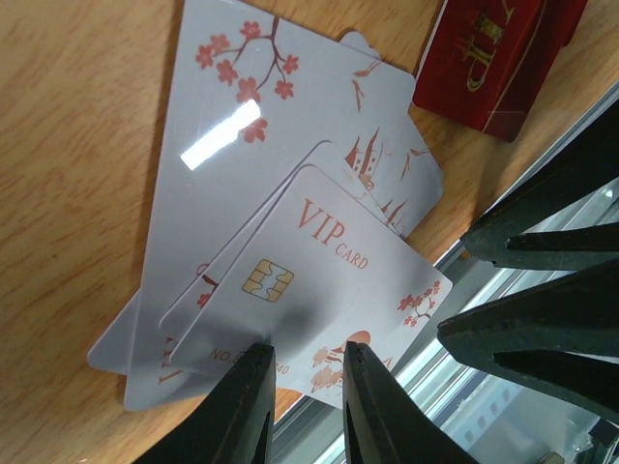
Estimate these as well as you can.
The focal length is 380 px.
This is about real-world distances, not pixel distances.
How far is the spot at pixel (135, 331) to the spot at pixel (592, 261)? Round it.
Looks like 13 centimetres.

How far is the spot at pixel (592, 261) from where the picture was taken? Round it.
The spot at pixel (592, 261) sits about 12 centimetres away.

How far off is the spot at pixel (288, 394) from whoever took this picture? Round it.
11 centimetres, roughly.

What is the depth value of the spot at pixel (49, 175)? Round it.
Roughly 6 centimetres.

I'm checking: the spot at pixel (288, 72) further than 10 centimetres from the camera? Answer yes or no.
No.

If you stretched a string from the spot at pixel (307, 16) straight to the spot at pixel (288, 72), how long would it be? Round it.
Around 1 centimetre, point to point.

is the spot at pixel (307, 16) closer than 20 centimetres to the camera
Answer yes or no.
Yes.

